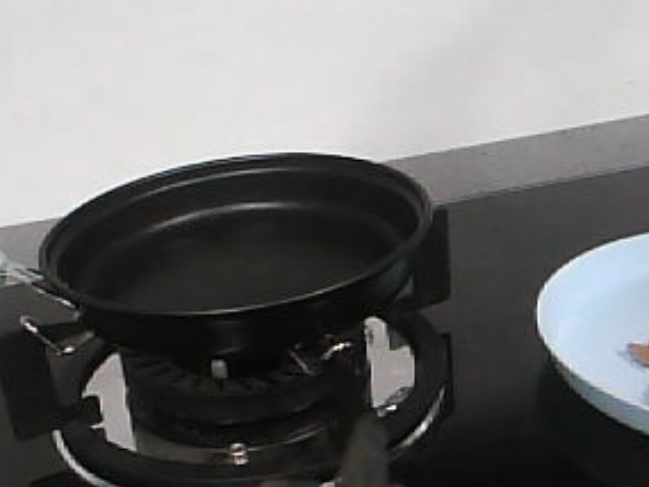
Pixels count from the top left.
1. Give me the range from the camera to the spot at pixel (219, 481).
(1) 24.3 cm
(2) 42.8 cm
2
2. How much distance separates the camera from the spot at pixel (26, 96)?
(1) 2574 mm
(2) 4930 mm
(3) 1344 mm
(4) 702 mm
4
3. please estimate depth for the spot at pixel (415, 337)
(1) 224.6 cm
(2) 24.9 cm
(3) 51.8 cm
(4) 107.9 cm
3
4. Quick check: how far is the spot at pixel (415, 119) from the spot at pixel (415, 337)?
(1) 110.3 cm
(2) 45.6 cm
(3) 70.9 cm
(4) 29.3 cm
4
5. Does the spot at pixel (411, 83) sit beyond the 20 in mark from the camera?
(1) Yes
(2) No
1
